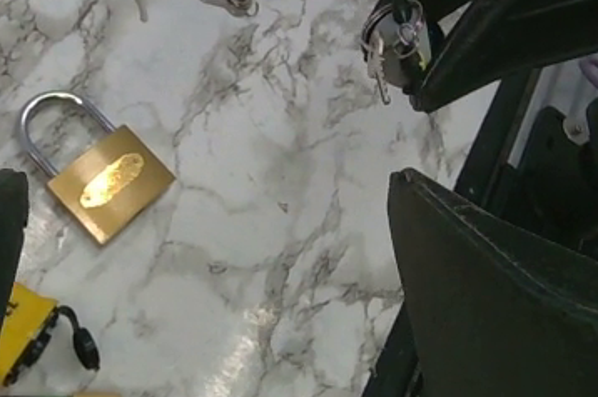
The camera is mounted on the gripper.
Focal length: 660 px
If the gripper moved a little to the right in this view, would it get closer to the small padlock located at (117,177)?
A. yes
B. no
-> B
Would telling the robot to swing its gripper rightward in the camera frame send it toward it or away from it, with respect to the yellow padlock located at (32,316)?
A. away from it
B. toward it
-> A
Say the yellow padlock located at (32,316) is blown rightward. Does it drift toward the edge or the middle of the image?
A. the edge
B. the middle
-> B
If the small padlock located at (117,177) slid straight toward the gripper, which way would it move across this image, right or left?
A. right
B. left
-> A
